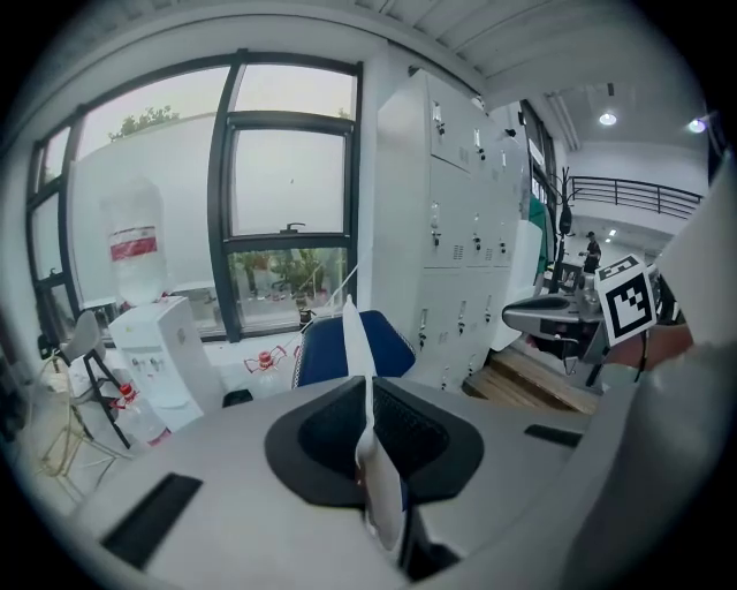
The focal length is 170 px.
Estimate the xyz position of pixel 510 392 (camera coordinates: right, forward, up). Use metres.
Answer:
(1.119, 1.026, -0.794)

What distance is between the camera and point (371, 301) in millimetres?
1160

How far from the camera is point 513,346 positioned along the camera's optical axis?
56.11 inches

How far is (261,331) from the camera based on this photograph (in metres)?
1.207

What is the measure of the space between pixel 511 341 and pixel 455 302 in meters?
1.067

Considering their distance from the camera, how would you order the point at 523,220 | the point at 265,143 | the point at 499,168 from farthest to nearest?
the point at 523,220
the point at 265,143
the point at 499,168

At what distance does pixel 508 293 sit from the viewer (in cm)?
114.4

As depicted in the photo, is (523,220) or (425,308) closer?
(425,308)

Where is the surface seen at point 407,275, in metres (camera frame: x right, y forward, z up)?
(0.178, 0.780, 0.071)

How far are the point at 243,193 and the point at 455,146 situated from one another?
126.9 centimetres

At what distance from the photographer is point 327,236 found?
122.9 centimetres

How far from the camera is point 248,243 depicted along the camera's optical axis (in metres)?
1.011

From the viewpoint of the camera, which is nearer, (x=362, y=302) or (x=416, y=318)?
(x=416, y=318)

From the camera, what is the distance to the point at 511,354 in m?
1.311

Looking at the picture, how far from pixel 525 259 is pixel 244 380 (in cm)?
216.7

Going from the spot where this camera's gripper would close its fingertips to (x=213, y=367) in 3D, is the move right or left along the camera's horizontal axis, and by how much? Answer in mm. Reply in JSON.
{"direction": "left", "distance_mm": 967}

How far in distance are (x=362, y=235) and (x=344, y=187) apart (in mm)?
395

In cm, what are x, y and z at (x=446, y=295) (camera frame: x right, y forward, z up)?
(38.7, 82.1, -2.0)

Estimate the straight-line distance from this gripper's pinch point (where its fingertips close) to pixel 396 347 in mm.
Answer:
567

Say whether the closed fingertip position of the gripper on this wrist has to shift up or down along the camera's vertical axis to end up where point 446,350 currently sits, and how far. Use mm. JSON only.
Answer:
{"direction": "down", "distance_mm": 305}

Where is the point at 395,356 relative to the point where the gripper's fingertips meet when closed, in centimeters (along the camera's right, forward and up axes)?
(9.7, 52.5, -19.5)

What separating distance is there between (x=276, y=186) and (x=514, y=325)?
54.38 inches

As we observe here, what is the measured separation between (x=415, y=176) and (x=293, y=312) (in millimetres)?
1260

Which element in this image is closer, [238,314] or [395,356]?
[395,356]

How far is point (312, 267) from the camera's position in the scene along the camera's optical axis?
131.1 cm

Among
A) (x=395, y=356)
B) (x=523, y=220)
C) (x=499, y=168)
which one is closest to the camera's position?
(x=395, y=356)

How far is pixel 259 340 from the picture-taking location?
45.67 inches
